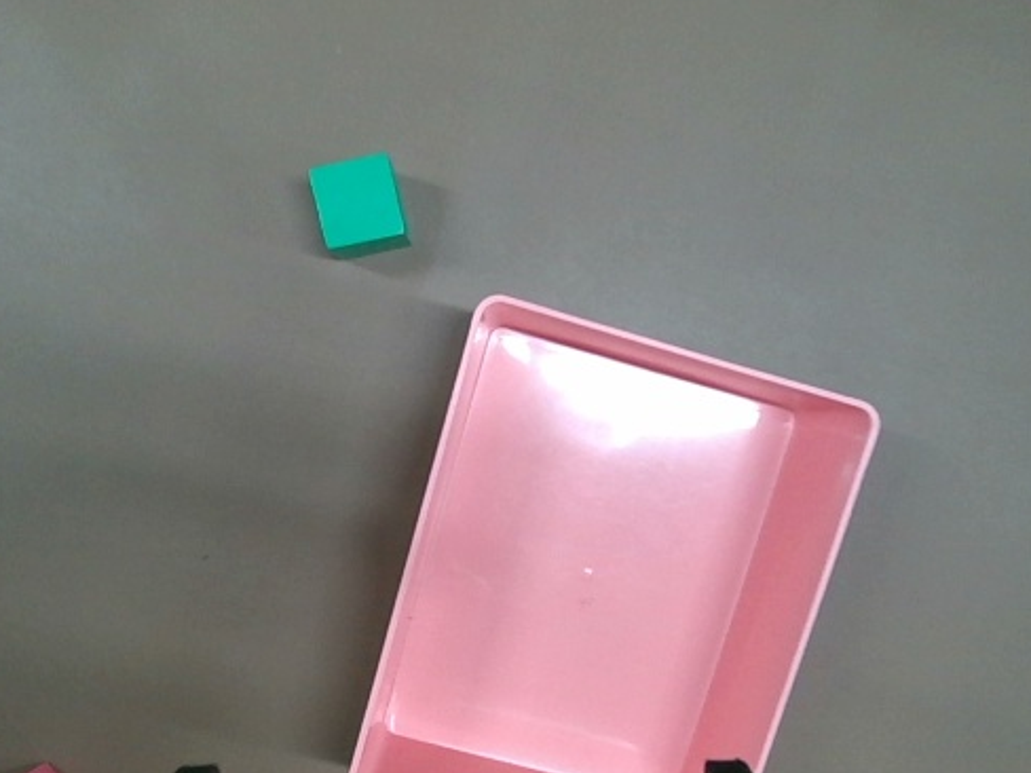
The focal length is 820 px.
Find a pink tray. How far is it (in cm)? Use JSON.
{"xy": [636, 503], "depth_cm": 57.0}
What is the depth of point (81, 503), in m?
0.557
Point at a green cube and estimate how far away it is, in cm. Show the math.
Position in the image: (355, 193)
Opposite edges: (348, 161), (369, 252)
Apparent size = sqrt((369 - 348)**2 + (252 - 161)**2) = 93 px
True size ~ 5.4 cm
Depth = focal length * true size / apparent size = 820 * 5.4 / 93 = 47.6 cm
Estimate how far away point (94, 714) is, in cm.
57.7
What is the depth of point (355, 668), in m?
0.579
